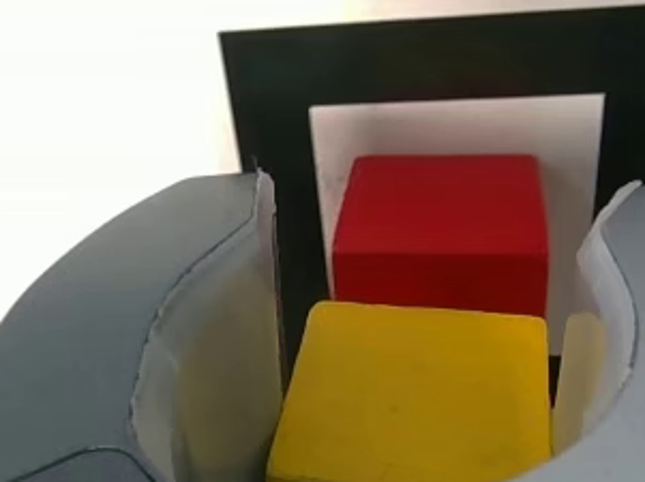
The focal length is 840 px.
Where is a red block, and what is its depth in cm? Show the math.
Location: (433, 230)
Opposite edges: (335, 235), (545, 235)
Size in pixels = 545 − 335 = 210 px
Actual size ≈ 3.9 cm
Distance = focal length × actual size ÷ size in pixels = 840 × 3.9 ÷ 210 = 15.6 cm
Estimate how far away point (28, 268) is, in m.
0.228
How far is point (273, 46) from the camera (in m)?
0.179
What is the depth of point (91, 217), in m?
0.214
